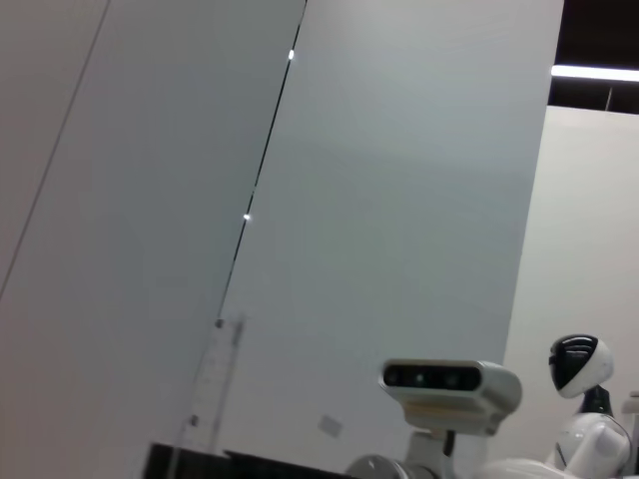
camera-to-spot at pixel (359, 362) distance:
0.83 m
camera-to-spot at pixel (376, 275) distance:
0.86 m
camera-to-spot at pixel (576, 116) distance:
3.11 m
camera-to-spot at pixel (627, 90) distance:
4.20 m
camera-to-spot at pixel (389, 78) distance:
0.94 m
camera-to-spot at pixel (590, 276) distance:
2.84 m
the spot at pixel (575, 188) depth:
2.98 m
the spot at pixel (576, 116) to the spot at pixel (590, 276) straight line:
0.84 m
